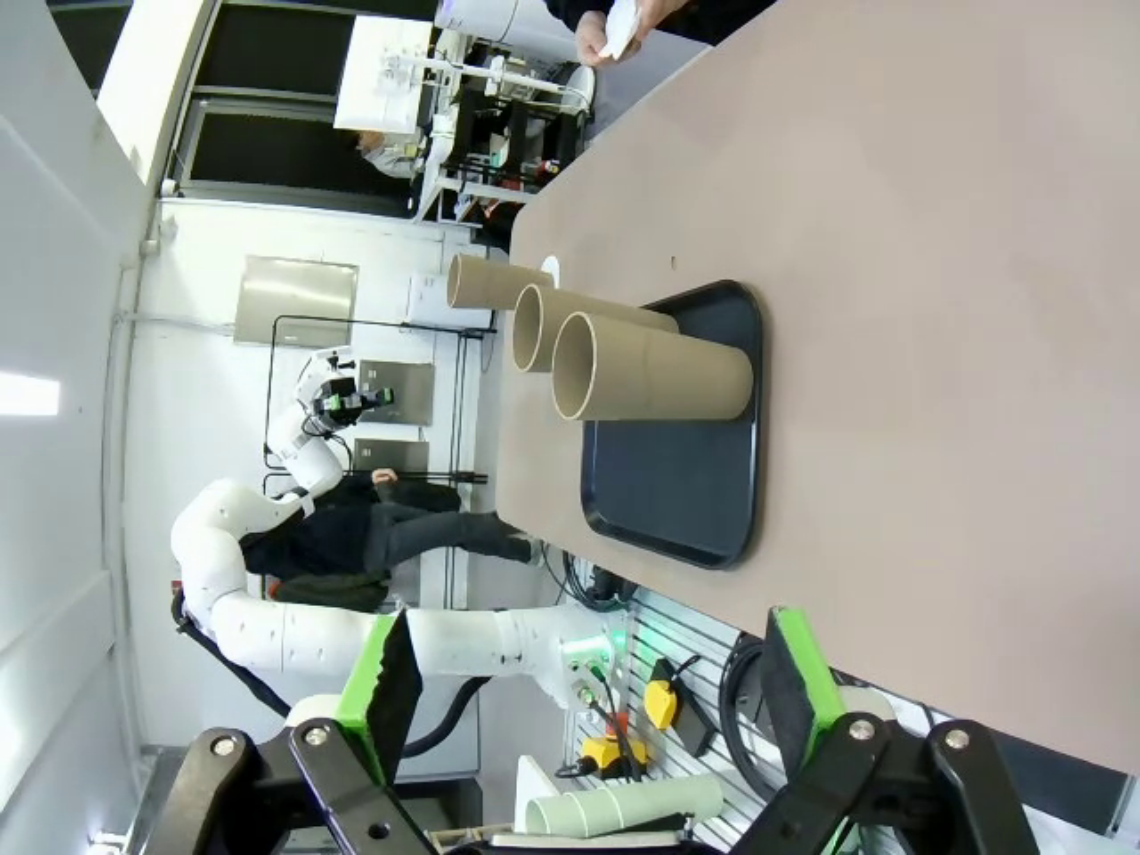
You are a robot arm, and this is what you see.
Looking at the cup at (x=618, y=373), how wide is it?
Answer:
The cup at (x=618, y=373): about 7.2 centimeters.
